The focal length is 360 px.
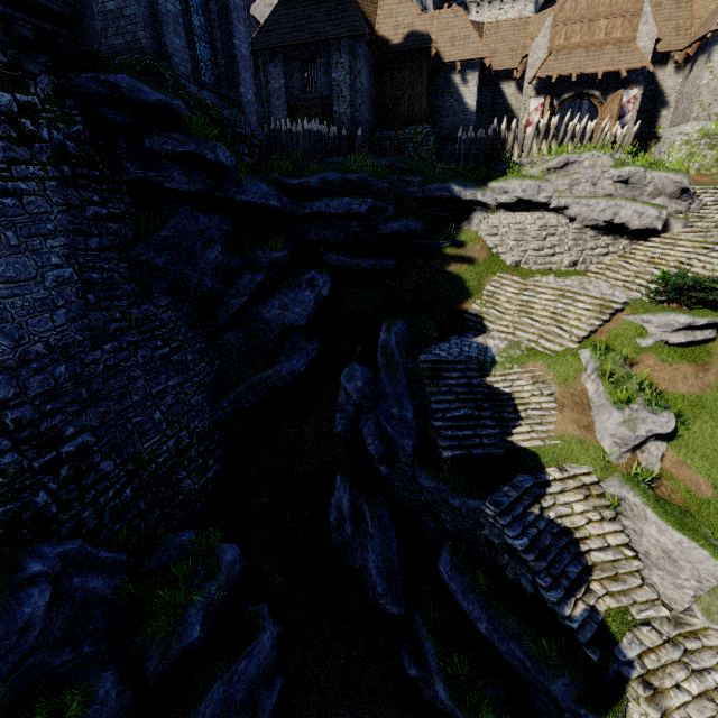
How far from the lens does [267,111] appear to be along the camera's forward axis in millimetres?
21328

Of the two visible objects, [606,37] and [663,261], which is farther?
[606,37]

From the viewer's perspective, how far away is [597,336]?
13.6 m

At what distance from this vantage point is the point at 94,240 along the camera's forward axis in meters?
9.40

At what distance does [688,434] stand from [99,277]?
1802 cm

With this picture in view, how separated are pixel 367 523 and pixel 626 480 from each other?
26.5 ft

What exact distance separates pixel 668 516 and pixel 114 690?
44.9 ft

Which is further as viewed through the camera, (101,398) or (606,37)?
(606,37)

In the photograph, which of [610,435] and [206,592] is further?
[610,435]

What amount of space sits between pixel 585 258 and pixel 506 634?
16538 mm

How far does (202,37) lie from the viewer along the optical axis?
42.0 ft

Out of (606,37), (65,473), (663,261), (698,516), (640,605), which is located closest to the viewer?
(65,473)

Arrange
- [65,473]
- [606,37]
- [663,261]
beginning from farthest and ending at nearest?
1. [606,37]
2. [663,261]
3. [65,473]

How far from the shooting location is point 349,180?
15070 mm

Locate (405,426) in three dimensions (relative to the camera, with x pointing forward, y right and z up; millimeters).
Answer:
(12148, 1576, -2297)

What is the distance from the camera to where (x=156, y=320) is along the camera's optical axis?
11219 millimetres

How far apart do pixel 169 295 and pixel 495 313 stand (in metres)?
13.2

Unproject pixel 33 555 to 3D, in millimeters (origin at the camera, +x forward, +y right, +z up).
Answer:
(7152, -6493, -3923)

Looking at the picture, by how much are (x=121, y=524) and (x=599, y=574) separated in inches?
519

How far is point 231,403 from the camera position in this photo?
45.1 feet

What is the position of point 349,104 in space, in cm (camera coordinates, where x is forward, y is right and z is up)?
(1981, -53, 1402)

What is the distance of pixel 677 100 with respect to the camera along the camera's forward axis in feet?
73.6

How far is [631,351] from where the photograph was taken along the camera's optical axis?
42.2ft
